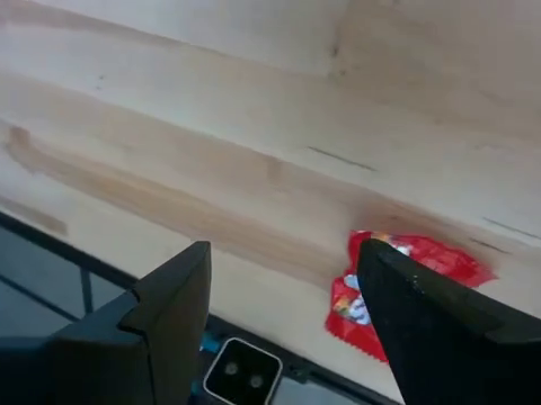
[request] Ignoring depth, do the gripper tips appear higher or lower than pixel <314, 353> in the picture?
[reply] higher
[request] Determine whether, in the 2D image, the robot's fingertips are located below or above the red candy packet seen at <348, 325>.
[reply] above
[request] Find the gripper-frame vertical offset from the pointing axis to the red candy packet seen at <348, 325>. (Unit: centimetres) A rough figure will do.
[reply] 8 centimetres down
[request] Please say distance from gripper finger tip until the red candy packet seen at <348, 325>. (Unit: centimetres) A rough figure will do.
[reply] approx 12 centimetres
